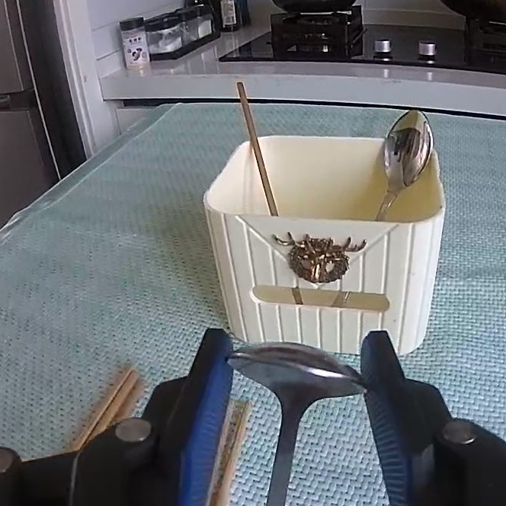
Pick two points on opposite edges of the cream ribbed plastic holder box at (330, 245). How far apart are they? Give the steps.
Real span ≈ 15.2 cm
Edge pixels: (211, 242), (439, 248)
Span in the image = sqrt((439 - 211)^2 + (248 - 242)^2) = 228 px
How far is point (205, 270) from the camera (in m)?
0.453
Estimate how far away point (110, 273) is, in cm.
45.7
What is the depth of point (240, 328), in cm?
35.8
